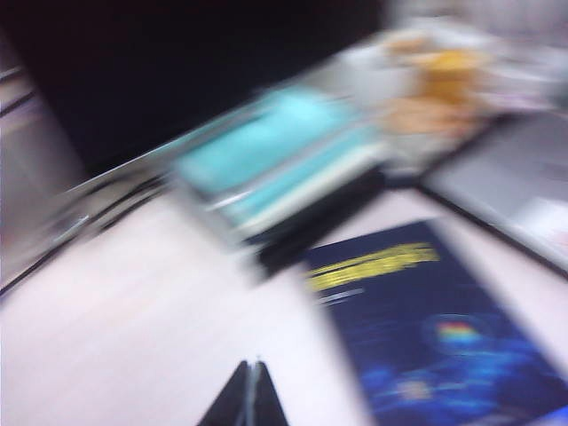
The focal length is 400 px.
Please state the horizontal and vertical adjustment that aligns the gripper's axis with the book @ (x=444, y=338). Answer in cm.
right: 17.0 centimetres, down: 24.7 centimetres

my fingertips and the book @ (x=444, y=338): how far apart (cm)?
39.1 centimetres

